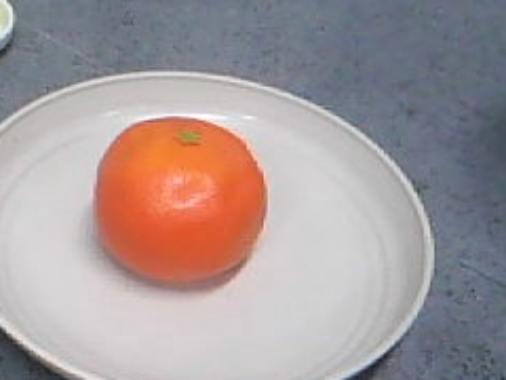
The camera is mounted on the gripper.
Q: How wide is the orange at (180, 193), so I know how far to open the claw?
A: 0.070 metres.
